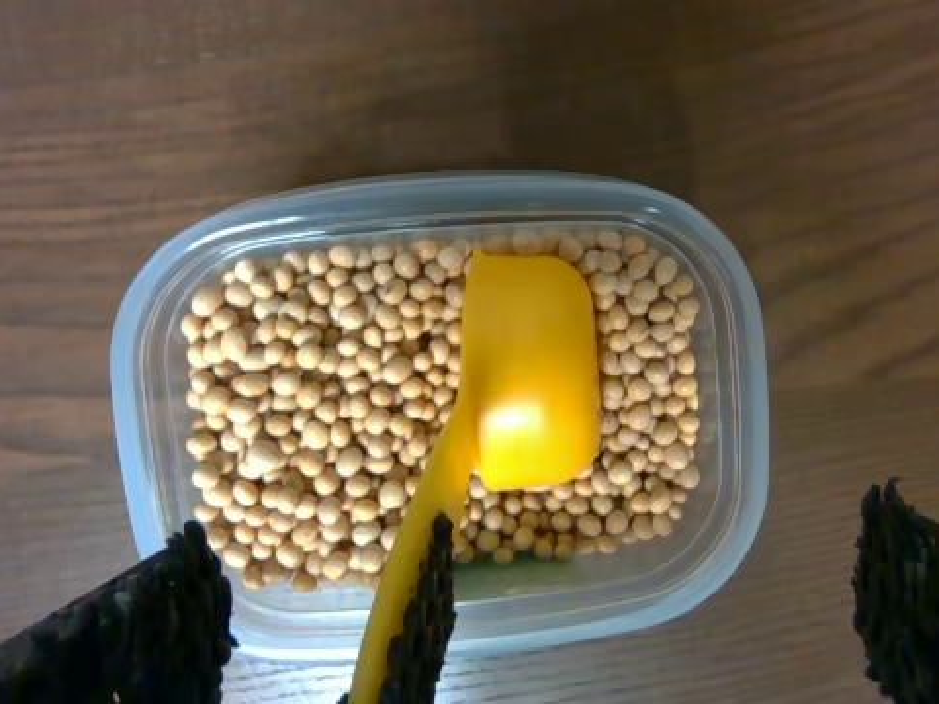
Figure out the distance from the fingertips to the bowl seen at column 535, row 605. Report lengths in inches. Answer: About 3.1 in from the bowl seen at column 535, row 605.
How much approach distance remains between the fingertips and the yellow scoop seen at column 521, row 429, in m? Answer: Approximately 0.057 m.
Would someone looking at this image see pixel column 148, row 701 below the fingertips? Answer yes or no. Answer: Yes.
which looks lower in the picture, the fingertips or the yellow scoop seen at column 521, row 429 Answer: The fingertips are lower in the picture.
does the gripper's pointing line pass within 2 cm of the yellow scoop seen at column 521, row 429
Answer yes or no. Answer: Yes.
